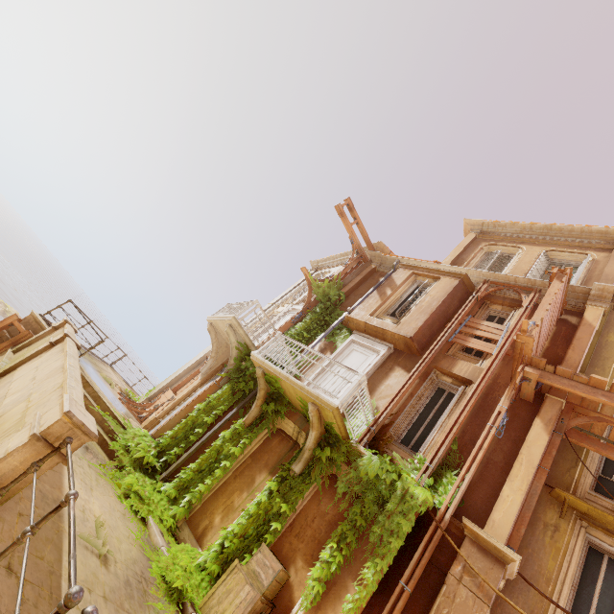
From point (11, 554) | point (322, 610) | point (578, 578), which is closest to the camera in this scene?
point (11, 554)

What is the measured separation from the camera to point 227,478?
8.60 meters

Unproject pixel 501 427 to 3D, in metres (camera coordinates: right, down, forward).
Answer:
(4.83, 2.99, 7.63)

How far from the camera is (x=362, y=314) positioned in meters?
11.8

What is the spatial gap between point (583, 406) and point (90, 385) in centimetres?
1344

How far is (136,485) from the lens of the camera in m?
7.46

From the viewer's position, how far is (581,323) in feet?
29.5

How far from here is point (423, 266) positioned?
42.4 feet

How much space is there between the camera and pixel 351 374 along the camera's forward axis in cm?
1019

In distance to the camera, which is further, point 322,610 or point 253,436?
point 253,436

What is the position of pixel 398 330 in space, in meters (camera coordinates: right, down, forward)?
(3.15, 0.81, 10.55)

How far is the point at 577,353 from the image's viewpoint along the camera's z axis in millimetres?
8289

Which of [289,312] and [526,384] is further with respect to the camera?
[289,312]

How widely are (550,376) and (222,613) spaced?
8577 mm

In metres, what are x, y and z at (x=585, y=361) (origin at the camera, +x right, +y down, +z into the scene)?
(8.96, 1.74, 9.87)

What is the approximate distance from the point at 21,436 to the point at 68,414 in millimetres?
627

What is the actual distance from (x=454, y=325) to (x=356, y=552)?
7.14m

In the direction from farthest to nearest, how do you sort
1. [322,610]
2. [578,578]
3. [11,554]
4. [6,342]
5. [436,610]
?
[6,342], [578,578], [322,610], [436,610], [11,554]

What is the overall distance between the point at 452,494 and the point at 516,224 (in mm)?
12055

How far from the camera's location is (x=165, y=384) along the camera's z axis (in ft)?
48.3

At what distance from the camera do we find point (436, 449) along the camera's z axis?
7.34m

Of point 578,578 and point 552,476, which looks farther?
point 552,476

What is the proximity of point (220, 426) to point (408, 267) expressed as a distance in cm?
975
